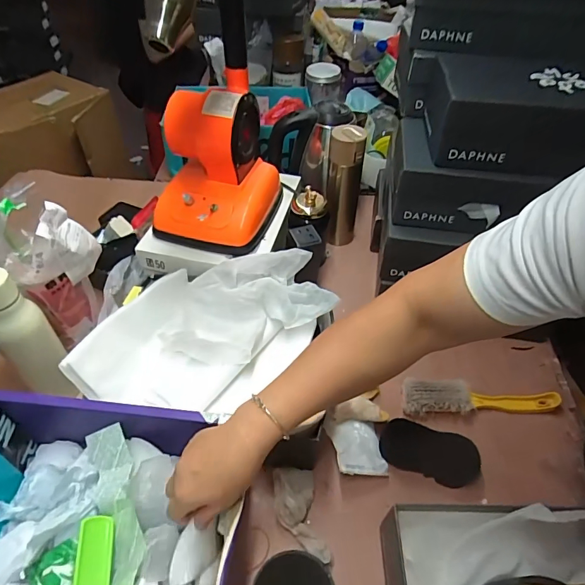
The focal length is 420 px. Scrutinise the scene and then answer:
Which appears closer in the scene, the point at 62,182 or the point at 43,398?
the point at 43,398

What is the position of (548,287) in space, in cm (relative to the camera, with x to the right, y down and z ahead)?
(18.0, -0.3, 29.7)

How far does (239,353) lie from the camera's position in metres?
0.588

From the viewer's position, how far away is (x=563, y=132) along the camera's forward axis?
1.773 ft

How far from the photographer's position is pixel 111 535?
455 millimetres

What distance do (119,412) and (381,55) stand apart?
117.2cm

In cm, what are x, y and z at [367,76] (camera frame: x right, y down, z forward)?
(21.7, -62.7, 122.9)

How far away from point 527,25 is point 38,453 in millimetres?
835

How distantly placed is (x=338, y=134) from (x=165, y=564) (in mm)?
676

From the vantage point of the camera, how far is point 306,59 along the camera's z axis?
1125 millimetres

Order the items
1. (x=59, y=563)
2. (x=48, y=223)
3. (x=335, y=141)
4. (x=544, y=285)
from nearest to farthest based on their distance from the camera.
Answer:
(x=544, y=285) < (x=59, y=563) < (x=48, y=223) < (x=335, y=141)

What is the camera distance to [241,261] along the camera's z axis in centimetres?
66.3

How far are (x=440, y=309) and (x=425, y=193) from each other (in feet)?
0.855

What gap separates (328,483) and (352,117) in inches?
26.64

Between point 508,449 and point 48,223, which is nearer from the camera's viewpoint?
point 48,223

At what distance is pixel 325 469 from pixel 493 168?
46.6 cm

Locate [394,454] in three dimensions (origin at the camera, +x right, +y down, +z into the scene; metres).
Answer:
(0.143, 0.228, 0.595)

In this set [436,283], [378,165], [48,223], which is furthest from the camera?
[378,165]

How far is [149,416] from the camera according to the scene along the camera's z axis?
1.558 ft

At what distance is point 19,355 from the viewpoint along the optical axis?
547 mm

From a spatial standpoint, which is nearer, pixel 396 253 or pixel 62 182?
pixel 396 253

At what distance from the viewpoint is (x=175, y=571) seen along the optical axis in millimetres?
424

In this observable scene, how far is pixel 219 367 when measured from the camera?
0.587 metres
